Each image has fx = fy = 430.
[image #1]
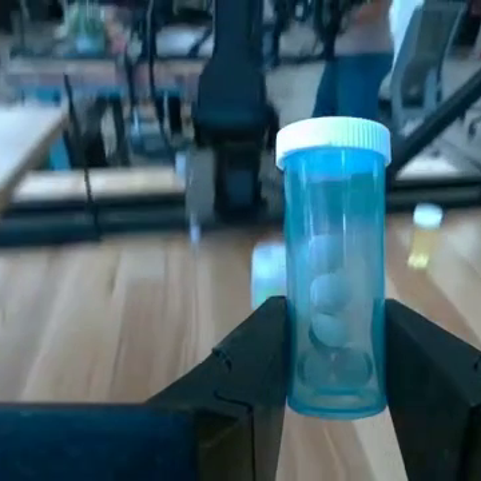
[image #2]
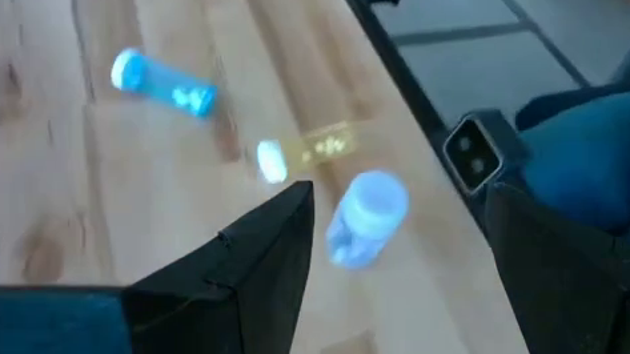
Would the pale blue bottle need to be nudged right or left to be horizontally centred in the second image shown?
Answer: right
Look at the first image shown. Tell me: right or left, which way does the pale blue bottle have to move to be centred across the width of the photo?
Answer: left
